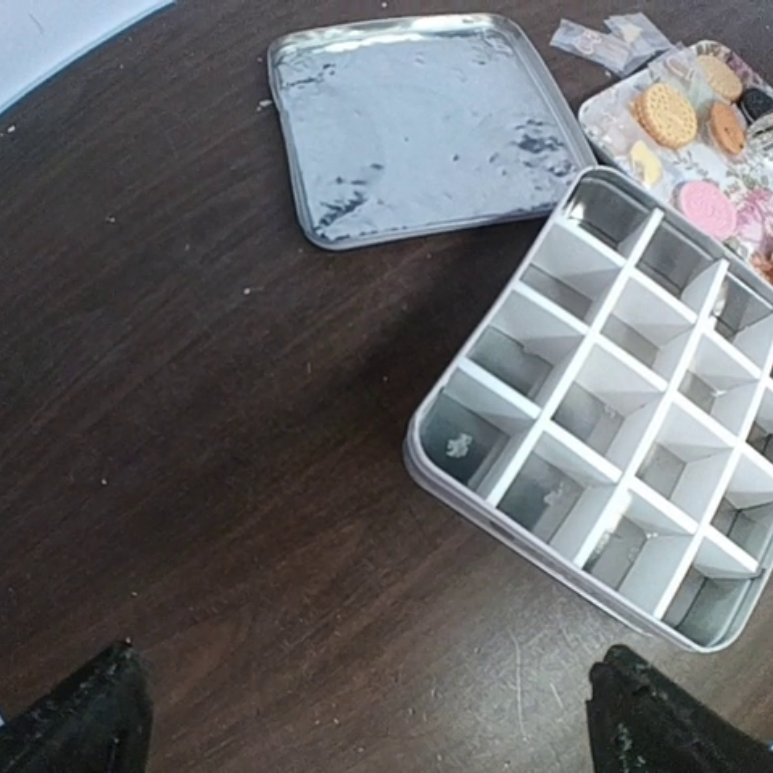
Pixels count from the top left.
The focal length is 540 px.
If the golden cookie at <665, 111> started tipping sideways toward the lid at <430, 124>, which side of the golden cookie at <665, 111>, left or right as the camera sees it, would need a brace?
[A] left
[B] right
[A]

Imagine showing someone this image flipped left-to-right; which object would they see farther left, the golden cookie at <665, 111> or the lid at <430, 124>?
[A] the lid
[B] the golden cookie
[B]

